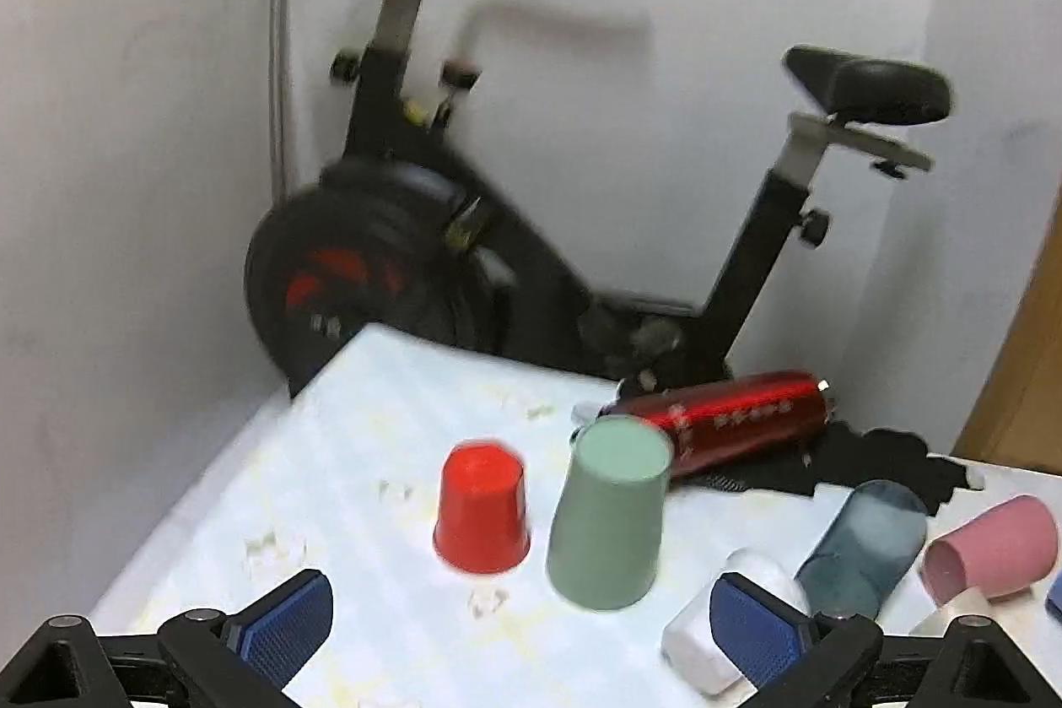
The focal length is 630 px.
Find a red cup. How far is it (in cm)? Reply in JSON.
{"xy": [482, 521], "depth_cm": 35.6}
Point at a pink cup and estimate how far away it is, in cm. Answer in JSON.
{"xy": [990, 559], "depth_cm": 33.6}
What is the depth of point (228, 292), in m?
1.019
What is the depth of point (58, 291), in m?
0.655
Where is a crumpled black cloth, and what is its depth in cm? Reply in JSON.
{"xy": [881, 462], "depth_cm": 47.2}
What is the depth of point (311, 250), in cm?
90.8
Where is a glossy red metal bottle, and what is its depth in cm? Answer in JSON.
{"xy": [733, 420], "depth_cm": 42.8}
